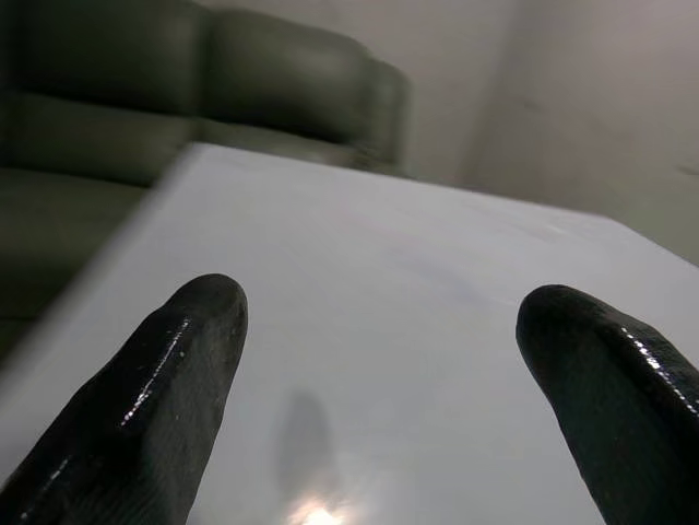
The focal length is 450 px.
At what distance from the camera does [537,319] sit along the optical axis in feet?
0.312

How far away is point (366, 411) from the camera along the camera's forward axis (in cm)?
24.0

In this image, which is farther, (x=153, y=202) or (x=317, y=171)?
(x=317, y=171)

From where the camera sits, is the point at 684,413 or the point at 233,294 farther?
the point at 233,294

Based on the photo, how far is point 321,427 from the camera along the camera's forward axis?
0.222 m

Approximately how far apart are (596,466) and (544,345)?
25mm

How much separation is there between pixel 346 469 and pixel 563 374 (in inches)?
5.71

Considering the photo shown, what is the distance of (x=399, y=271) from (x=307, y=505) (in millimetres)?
261

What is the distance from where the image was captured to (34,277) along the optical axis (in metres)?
0.876

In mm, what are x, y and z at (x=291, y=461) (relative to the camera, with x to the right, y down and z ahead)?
(-30, 90, 199)

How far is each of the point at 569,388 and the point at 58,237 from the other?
104.2cm

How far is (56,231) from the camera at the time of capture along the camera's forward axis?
0.905 meters

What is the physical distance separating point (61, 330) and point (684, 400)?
0.274 meters

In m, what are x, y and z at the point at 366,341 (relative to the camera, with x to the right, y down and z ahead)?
(0.006, 0.055, 0.301)

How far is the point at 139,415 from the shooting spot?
0.190 feet

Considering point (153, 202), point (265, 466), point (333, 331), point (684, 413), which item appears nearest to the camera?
point (684, 413)

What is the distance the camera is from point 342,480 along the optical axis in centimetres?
19.7

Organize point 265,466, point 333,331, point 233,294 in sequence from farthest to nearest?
point 333,331, point 265,466, point 233,294

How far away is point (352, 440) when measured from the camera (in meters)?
0.219

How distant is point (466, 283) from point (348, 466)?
259 millimetres

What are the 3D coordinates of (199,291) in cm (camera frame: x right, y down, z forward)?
(-3.1, 0.6, 8.8)

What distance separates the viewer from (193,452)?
0.072 metres

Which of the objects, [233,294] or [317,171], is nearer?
[233,294]
